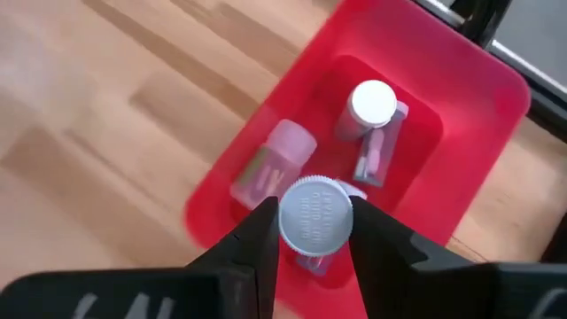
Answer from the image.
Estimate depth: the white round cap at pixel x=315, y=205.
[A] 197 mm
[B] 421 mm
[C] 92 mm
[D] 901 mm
[C] 92 mm
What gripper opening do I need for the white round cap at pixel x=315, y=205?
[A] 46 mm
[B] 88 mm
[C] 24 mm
[C] 24 mm
